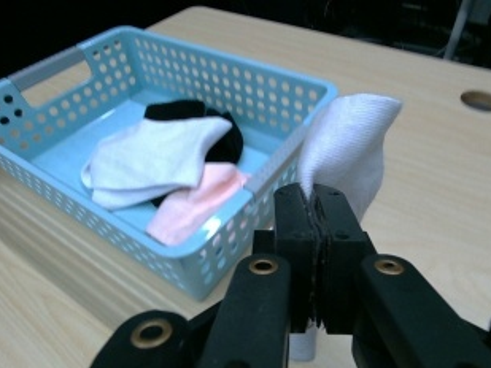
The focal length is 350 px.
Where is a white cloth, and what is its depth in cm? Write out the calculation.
Position in the image: (146, 161)
Edges: (81, 179), (221, 137)
Size in the image = sqrt((221 - 81)^2 + (179 - 137)^2) = 146 px
True size ≈ 14.5 cm
Depth = focal length * true size / size in the image = 350 * 14.5 / 146 = 34.8 cm
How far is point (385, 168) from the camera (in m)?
0.351
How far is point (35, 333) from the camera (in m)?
0.248
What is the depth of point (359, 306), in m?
0.075
